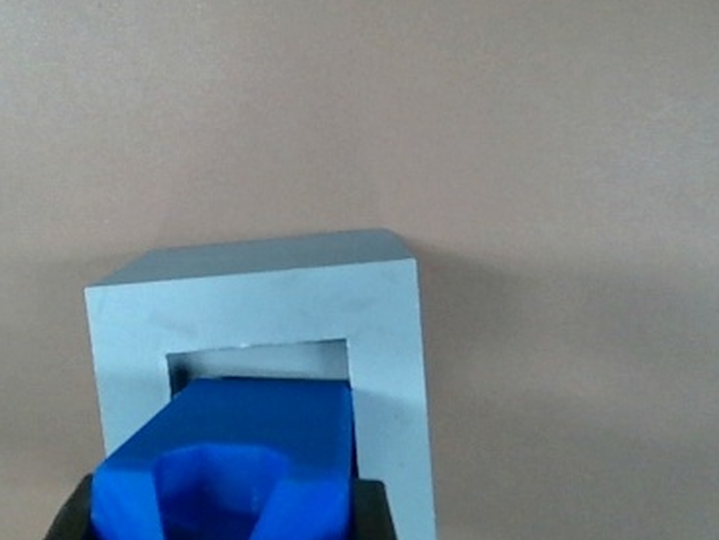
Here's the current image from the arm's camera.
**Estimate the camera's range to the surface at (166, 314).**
20.2cm

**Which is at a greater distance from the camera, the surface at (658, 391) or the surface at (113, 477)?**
The surface at (658, 391)

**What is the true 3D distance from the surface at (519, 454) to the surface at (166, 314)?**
15.8cm

